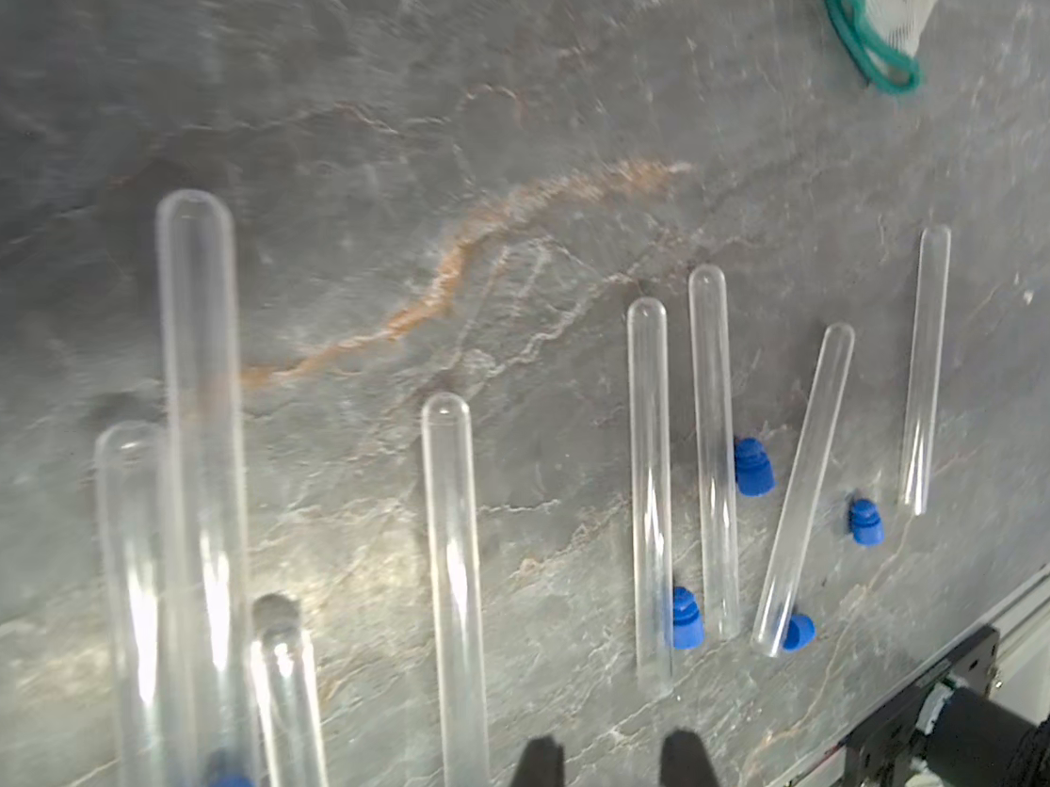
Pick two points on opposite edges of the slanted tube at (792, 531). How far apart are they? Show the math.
Real size ≈ 15.1 cm
Endpoints: (764, 652), (843, 323)
Size in the image = √((843 − 764)² + (652 − 323)²) = 338 px
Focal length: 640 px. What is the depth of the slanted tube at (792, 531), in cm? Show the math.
Depth = focal length × real size ÷ size in the image = 640 × 15.1 ÷ 338 = 28.6 cm
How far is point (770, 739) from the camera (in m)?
0.339
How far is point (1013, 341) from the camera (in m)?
0.423
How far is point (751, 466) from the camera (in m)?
0.261
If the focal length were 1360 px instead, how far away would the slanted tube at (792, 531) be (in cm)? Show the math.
Depth = focal length × real size ÷ size in the image = 1360 × 15.1 ÷ 338 = 60.8 cm
